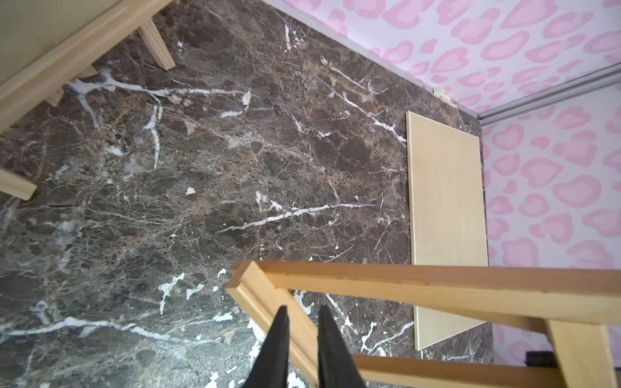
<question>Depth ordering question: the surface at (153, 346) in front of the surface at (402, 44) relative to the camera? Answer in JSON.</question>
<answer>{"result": true}</answer>
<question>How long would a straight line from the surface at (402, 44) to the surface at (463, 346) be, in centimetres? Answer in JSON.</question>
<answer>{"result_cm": 63.6}</answer>
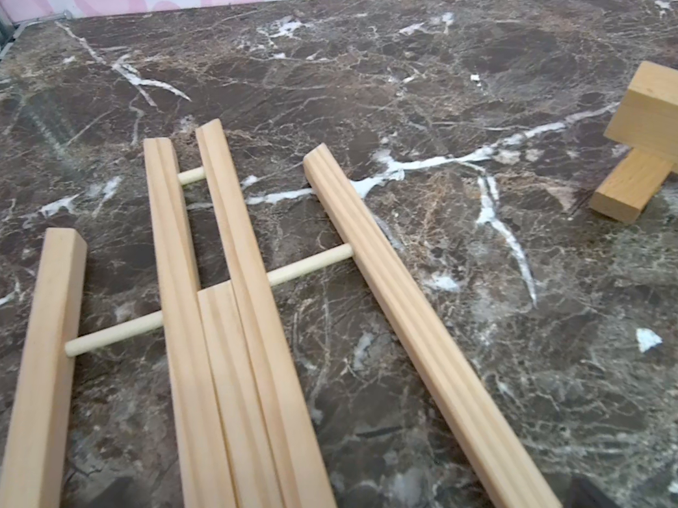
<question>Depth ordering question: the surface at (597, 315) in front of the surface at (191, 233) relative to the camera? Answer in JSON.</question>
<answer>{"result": true}</answer>
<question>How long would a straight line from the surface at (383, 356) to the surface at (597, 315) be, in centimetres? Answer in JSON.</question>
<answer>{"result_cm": 9.0}</answer>
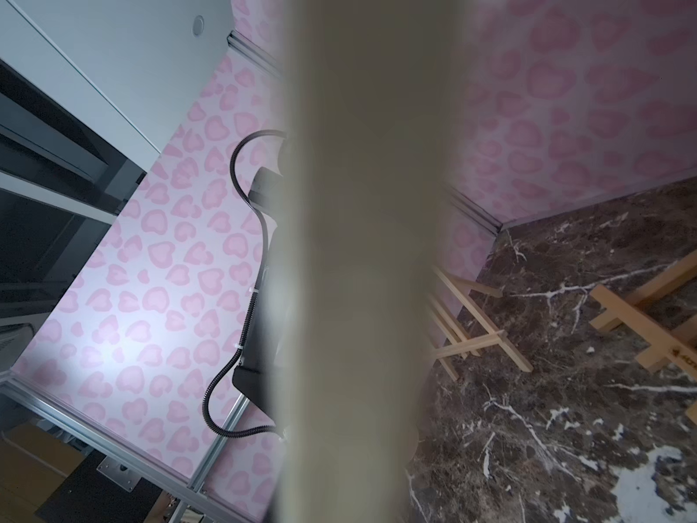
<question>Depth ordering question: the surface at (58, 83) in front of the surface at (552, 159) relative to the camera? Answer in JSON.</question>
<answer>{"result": false}</answer>
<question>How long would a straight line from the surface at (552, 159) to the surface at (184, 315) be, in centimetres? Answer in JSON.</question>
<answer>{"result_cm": 94.8}</answer>
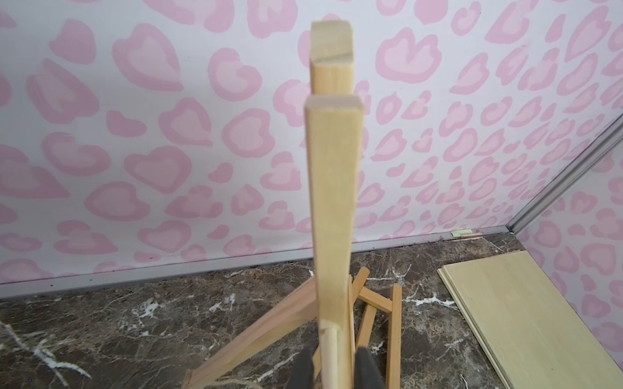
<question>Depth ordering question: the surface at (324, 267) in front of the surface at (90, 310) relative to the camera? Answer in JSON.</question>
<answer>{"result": true}</answer>
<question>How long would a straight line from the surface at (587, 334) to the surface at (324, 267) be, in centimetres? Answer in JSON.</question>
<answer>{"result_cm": 85.2}</answer>
